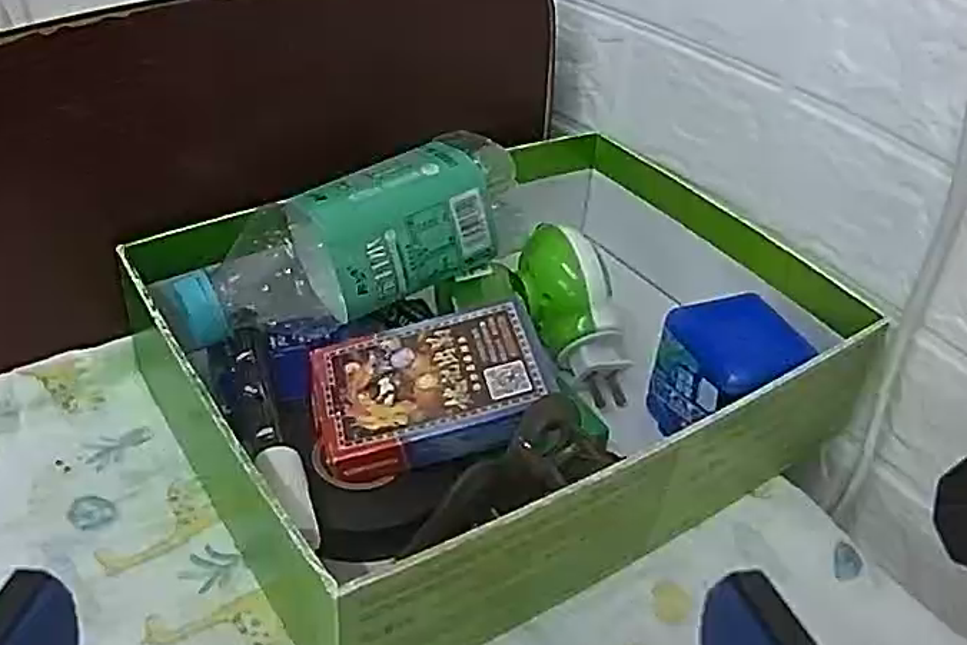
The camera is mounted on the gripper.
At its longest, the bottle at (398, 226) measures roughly 15.5 cm.
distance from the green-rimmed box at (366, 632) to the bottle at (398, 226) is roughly 17.0 cm
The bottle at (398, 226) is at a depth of 35.1 cm.
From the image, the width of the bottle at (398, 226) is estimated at 5.5 cm.
